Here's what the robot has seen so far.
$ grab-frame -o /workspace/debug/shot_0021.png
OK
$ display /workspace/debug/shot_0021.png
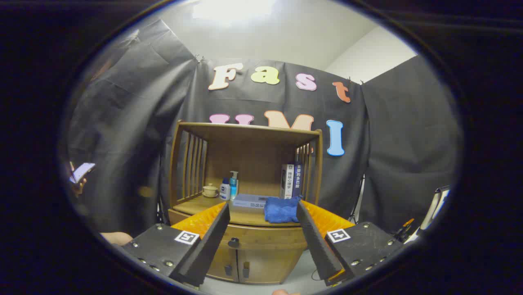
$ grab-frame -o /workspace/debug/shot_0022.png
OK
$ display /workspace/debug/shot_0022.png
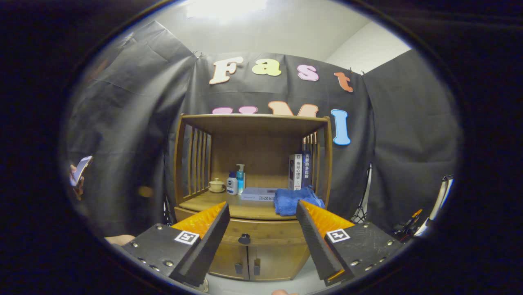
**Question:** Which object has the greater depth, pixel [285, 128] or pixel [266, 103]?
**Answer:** pixel [266, 103]

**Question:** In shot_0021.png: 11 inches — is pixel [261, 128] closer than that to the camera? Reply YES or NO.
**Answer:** NO

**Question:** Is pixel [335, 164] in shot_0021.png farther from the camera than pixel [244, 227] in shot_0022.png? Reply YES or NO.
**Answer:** YES

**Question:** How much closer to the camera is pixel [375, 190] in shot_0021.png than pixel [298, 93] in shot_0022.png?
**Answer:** 12.9 inches

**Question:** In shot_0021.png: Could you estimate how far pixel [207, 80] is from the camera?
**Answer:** approx. 48.3 inches

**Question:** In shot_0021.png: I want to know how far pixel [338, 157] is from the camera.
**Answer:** approx. 45.7 inches

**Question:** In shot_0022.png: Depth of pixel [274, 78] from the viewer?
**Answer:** approx. 48.4 inches

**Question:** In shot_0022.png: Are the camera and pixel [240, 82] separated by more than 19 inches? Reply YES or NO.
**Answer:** YES

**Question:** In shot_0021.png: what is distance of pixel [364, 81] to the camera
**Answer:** approx. 47.4 inches

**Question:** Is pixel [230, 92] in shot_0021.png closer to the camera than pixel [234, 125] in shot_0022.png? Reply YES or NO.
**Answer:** NO

